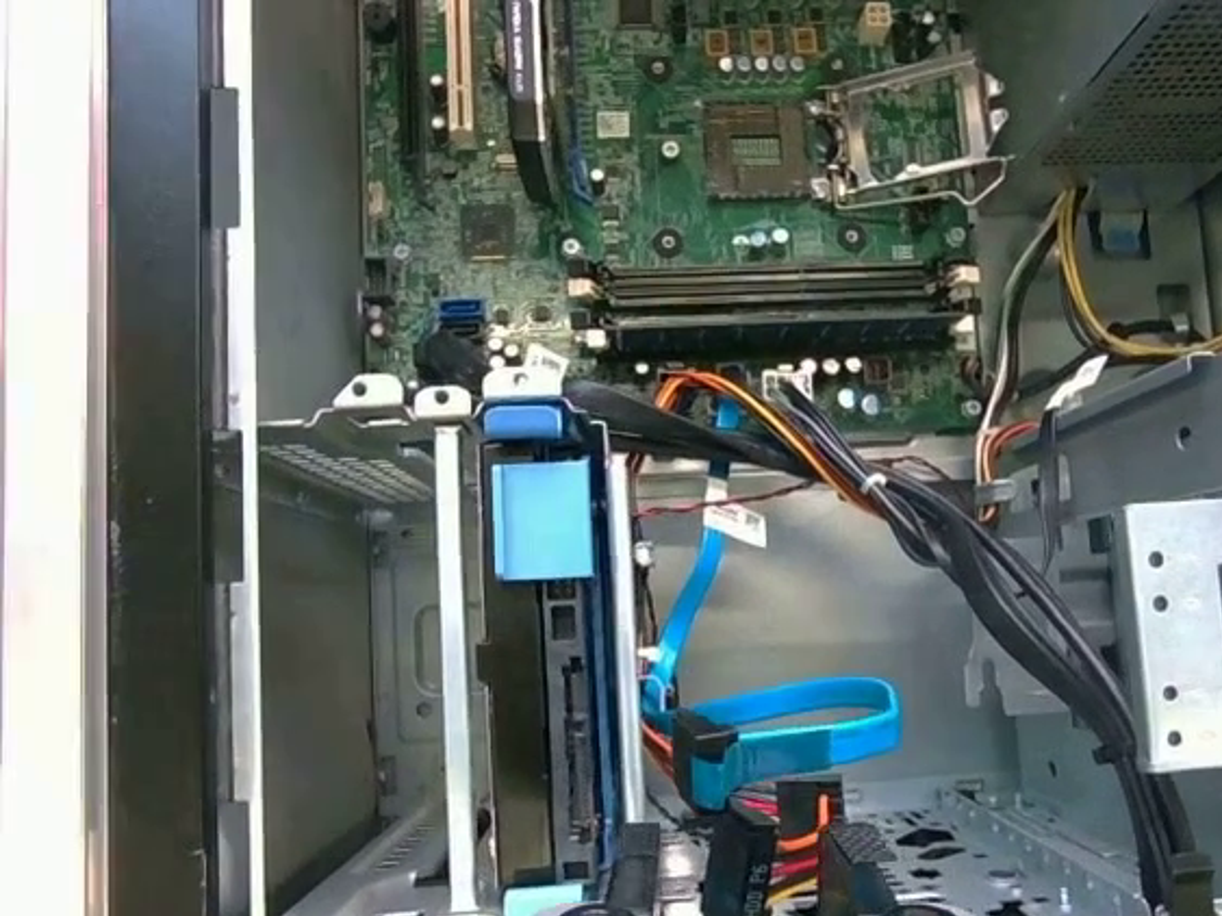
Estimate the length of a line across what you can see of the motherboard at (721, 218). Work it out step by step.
Physical size: about 24.3 cm
Endpoints: (367, 218), (969, 218)
Size in pixels = 969 - 367 = 602 px
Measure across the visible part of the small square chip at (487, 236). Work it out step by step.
Physical size: about 2.2 cm
Endpoints: (487, 205), (487, 259)
Size in pixels = 259 - 205 = 54 px
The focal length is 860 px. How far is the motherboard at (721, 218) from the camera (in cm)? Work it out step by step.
Distance = focal length * physical size / size in pixels = 860 * 24.3 / 602 = 34.7 cm
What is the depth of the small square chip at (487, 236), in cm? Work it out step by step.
Distance = focal length * physical size / size in pixels = 860 * 2.2 / 54 = 35.0 cm
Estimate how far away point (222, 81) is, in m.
0.186
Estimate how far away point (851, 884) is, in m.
0.132
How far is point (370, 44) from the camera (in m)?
0.346
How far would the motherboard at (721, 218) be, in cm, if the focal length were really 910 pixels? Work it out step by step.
Distance = focal length * physical size / size in pixels = 910 * 24.3 / 602 = 36.7 cm
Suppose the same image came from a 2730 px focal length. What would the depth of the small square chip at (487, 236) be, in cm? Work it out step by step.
Distance = focal length * physical size / size in pixels = 2730 * 2.2 / 54 = 111.2 cm
